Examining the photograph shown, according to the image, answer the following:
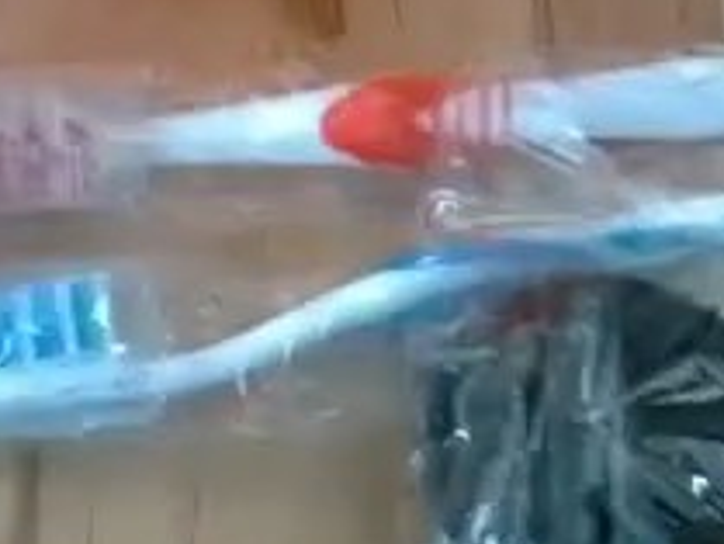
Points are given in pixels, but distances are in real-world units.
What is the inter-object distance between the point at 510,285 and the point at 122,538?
0.193ft

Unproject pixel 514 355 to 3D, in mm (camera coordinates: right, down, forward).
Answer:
(19, 11, 147)

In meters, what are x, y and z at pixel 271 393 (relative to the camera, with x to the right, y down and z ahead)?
(-0.011, 0.015, 0.139)

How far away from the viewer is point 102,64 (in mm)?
142

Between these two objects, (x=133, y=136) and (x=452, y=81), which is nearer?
(x=133, y=136)

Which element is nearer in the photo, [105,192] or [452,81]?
[105,192]

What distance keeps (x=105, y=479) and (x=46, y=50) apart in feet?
0.178

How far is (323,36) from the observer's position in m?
0.155

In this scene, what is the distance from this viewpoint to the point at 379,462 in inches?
5.61

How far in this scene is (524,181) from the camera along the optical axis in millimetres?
158

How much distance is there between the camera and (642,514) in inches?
5.60

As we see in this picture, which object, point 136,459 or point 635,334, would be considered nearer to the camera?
point 136,459

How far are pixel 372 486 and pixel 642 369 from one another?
0.038 meters

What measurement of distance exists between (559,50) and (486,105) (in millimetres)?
19

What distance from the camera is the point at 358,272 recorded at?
0.486 ft

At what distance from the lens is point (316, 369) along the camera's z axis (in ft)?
0.467

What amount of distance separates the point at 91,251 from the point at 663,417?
0.075m

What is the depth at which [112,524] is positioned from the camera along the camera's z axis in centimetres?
12.7

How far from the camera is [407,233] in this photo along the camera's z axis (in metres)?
0.152

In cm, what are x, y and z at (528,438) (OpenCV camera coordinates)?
(2.0, 2.1, 14.3)
